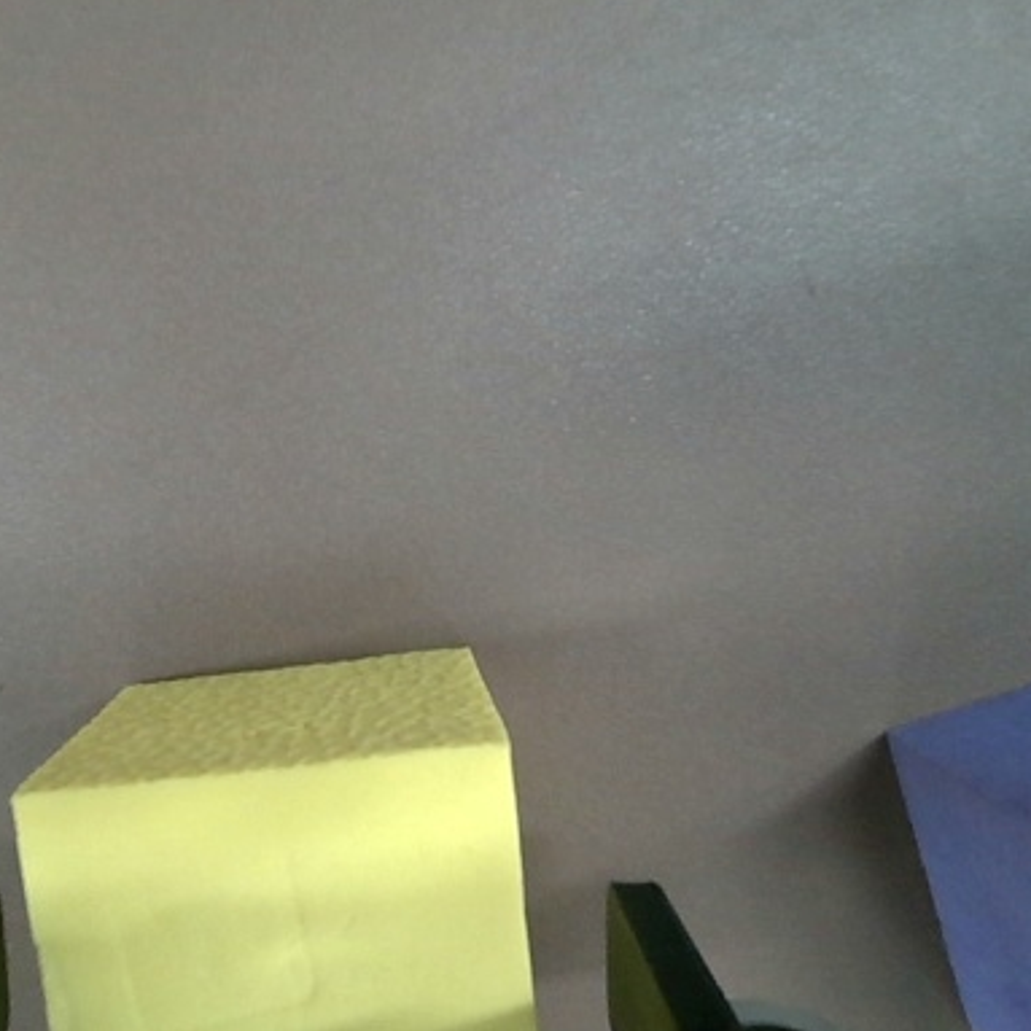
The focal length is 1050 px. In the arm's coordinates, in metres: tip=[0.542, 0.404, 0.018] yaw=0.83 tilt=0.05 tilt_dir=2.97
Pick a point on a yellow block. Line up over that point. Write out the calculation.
Yellow block: pixel (283, 913)
Where the gripper would land: (306, 905)
Gap right in the image ~ 0.001 m
Gap up in the image ~ 0.018 m
Image right, in the arm's axes = (cos(yaw), sin(yaw)) = (cos(0.83), sin(0.83)) = (0.675, 0.738)
Image up, in the arm's axes = (-sin(yaw), cos(yaw)) = (-0.738, 0.675)
Move = gap right * image right + gap up * image up = 0.001 * (0.675, 0.738) + 0.018 * (-0.738, 0.675) = (-0.013, 0.013) m
Target = tip + move = (0.542, 0.404) + (-0.013, 0.013) = (0.529, 0.417) m
Distance to move = sqrt((-0.013)**2 + 0.013**2) = 0.018 m
Lined up before the move (within 0.02 m)? 0.018 < 0.02, so yes
